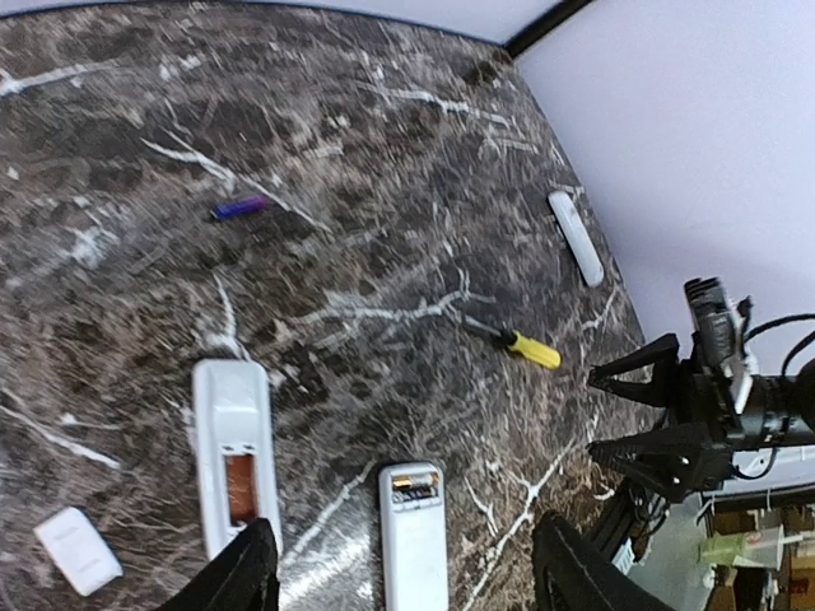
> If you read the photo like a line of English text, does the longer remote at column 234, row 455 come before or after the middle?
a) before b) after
a
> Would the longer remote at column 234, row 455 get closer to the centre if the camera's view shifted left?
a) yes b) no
a
